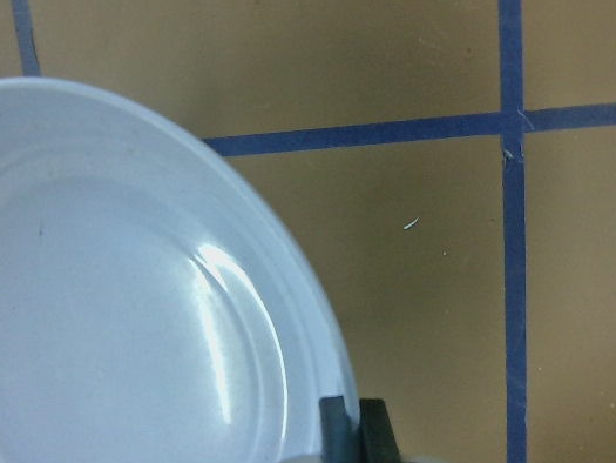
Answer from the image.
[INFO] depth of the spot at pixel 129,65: 28 centimetres
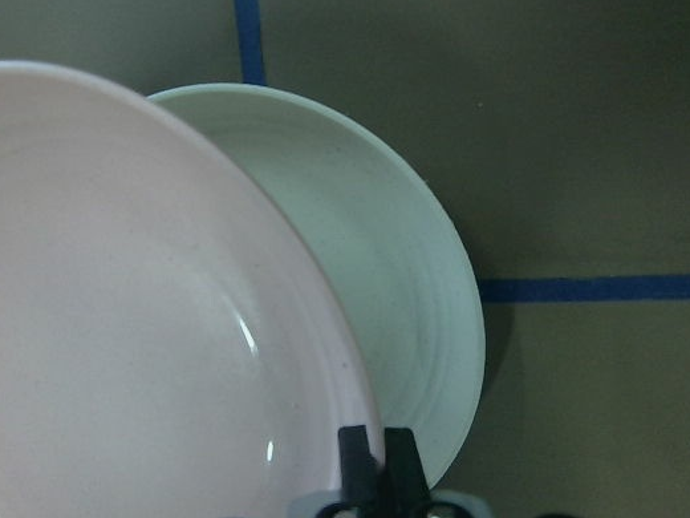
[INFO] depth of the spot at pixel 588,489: 26 centimetres
